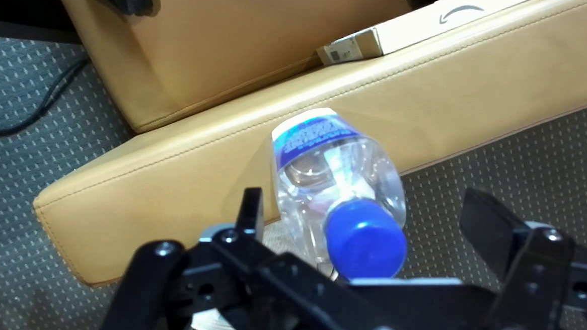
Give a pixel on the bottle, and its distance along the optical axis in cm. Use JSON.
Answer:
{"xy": [342, 173], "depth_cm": 17.2}

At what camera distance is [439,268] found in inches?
40.20

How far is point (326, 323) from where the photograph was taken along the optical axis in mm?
74

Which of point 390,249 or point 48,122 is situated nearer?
point 390,249

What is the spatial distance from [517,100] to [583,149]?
90.8 cm

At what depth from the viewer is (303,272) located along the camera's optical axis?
92 mm

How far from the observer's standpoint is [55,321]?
1117mm

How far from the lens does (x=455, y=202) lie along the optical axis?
977mm

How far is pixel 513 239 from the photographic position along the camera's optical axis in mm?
126

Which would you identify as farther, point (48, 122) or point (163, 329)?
point (48, 122)

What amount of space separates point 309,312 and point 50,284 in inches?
50.32

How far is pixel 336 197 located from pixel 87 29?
1.527 ft

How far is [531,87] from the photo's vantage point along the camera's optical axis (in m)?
0.285

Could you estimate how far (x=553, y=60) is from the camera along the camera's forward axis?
0.281 meters

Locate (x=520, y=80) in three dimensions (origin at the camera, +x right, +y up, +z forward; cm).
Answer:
(17.5, 6.5, 28.3)

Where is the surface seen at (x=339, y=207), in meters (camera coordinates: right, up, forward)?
(0.019, -0.017, 0.149)

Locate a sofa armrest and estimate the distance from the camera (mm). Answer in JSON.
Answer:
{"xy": [183, 186], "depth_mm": 298}

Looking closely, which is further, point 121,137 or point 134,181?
point 121,137

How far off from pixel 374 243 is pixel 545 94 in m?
0.241
